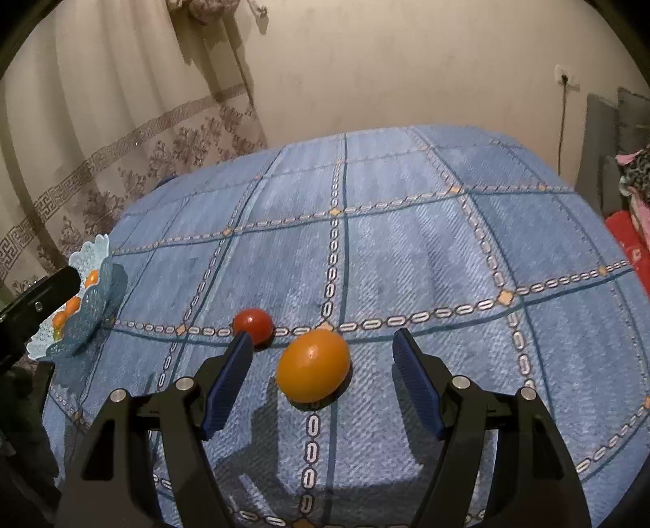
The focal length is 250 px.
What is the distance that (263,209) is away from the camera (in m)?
0.285

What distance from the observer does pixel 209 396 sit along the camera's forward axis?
0.223 ft

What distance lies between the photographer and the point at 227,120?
0.904 metres

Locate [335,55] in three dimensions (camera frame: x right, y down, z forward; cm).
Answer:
(5.0, -84.8, 72.4)

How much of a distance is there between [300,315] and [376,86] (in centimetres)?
101.1

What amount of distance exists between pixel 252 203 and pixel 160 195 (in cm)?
31.6

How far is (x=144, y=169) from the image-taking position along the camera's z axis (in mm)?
531

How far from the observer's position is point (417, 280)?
16.8cm

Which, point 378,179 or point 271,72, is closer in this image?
point 378,179

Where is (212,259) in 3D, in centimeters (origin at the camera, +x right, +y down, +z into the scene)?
(-11.6, -0.9, 24.4)

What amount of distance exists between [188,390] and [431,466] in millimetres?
118

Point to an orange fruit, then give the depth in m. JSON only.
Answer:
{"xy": [313, 366], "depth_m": 0.118}

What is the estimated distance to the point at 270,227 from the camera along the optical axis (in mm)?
257

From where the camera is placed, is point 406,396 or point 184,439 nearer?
point 184,439

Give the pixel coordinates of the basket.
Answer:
(87, 321)

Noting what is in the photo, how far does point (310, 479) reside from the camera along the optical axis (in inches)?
3.83

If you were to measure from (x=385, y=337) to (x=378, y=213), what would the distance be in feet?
0.419

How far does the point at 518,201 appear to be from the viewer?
0.624 ft

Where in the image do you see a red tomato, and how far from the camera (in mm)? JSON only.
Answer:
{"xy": [252, 325], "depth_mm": 155}
